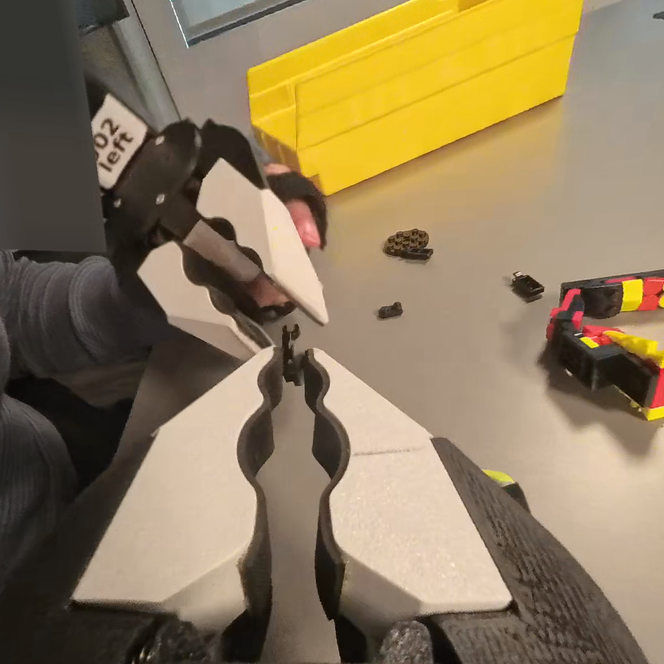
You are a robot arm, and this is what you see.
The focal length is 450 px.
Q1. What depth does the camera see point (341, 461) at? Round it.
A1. 9 cm

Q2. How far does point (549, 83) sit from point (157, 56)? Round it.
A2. 262 cm

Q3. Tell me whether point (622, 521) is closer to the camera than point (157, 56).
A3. yep

